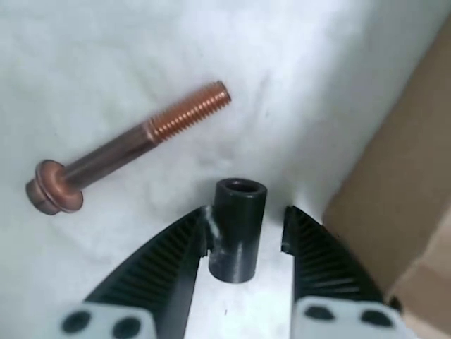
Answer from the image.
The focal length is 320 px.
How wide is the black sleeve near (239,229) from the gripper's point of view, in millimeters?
It's about 17 mm across.
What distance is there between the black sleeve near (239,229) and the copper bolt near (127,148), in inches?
Around 2.1 in, point to point.
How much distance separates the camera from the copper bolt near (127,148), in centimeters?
Close to 12.1 cm.
